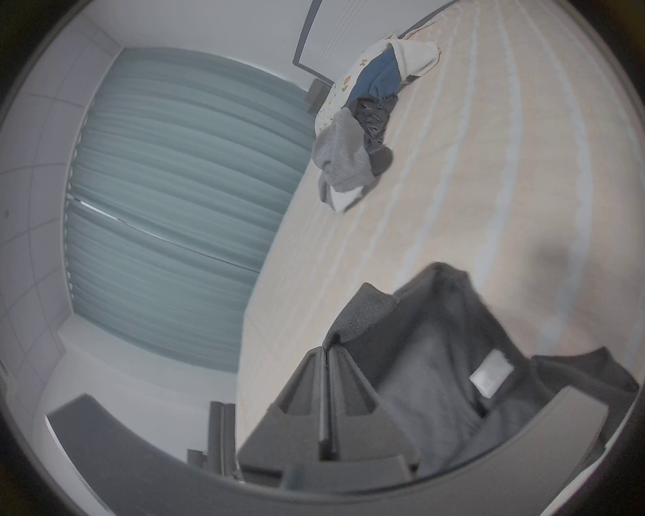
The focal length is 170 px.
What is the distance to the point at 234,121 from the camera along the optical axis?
1090 mm

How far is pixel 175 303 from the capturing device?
56.01 inches

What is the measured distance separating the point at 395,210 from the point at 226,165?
1474 mm

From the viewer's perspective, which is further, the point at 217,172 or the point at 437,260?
the point at 217,172

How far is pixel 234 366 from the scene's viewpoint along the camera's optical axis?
191.4 centimetres

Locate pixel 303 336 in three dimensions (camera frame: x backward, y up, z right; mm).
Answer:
(-351, -164, -40)

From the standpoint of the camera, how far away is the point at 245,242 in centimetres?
147.0

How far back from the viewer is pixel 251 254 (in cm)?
152.5

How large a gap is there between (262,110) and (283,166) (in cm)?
53.6

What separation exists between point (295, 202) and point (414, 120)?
816 millimetres

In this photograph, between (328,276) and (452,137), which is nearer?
(452,137)

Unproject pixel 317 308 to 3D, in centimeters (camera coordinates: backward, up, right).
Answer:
(-33.9, -9.9, -0.8)

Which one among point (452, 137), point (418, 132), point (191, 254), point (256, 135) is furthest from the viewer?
point (191, 254)

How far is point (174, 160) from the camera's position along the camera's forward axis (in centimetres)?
103.7

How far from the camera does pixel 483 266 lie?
4.54 inches

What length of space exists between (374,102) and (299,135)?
4.084ft

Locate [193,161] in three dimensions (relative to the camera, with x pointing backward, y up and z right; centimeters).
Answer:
(-109.7, 78.9, -104.2)

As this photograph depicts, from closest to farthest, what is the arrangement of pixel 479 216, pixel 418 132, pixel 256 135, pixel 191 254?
pixel 479 216 → pixel 418 132 → pixel 256 135 → pixel 191 254

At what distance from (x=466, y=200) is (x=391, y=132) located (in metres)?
0.267

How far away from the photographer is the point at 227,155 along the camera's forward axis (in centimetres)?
117.9

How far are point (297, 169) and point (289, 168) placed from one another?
0.067m

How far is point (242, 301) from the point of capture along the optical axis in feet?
5.404
